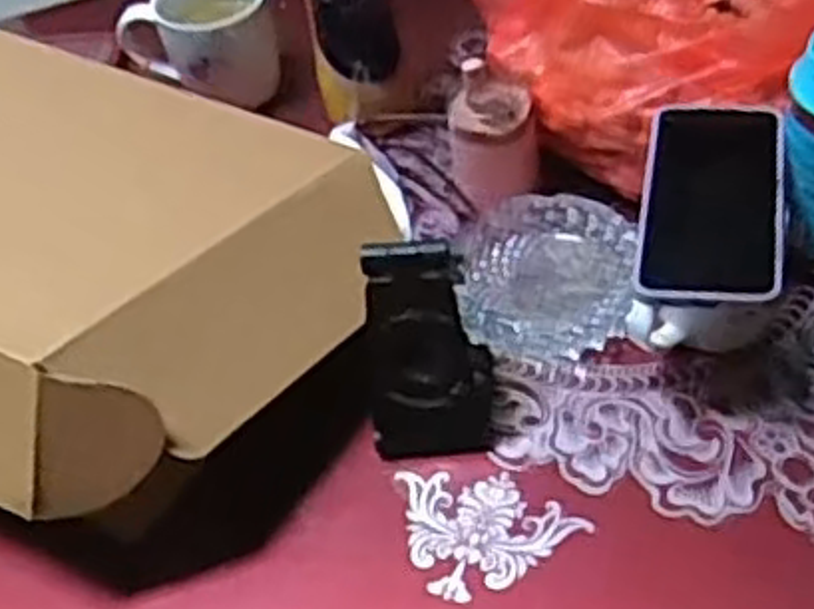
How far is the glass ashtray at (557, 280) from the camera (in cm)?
74.3
